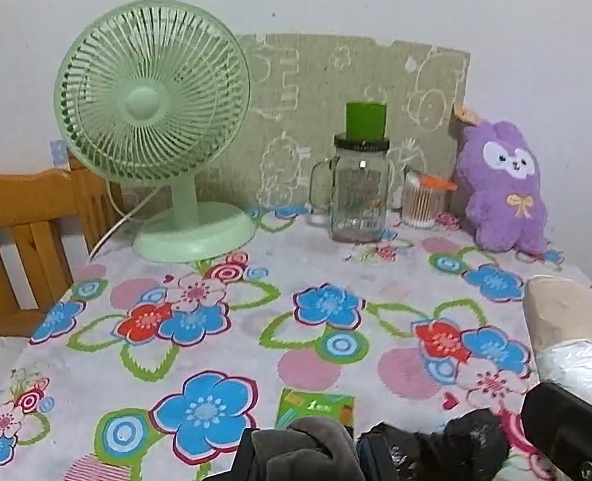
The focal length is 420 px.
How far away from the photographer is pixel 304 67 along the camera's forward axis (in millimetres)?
602

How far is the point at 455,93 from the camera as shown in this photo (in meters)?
0.613

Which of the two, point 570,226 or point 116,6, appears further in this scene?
point 570,226

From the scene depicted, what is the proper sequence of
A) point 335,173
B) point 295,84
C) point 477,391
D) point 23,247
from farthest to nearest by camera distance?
1. point 23,247
2. point 295,84
3. point 335,173
4. point 477,391

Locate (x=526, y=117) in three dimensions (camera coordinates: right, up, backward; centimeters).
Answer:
(38.4, 23.3, -62.1)

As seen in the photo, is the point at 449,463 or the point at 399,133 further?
the point at 399,133

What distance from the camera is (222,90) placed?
0.418 m

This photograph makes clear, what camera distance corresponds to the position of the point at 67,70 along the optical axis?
0.380 m

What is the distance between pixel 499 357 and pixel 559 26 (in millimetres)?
594

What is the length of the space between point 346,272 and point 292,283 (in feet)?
0.229

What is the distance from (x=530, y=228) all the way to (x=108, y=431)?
581 millimetres

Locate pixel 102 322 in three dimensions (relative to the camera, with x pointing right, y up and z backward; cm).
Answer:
(-20.7, -7.8, -40.5)

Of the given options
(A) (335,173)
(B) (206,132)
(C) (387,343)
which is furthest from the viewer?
(A) (335,173)

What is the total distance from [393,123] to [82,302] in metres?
0.514

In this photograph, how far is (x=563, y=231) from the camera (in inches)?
27.74

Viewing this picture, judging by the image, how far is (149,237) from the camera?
1.796 ft

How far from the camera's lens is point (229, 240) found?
1.797ft

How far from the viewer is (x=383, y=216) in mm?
549

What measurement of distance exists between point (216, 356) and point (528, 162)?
1.739 feet

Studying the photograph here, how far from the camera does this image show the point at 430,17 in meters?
0.564

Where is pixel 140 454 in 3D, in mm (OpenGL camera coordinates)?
(-115, -148, -256)

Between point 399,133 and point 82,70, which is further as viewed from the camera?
point 399,133

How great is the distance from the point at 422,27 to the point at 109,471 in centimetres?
67.9
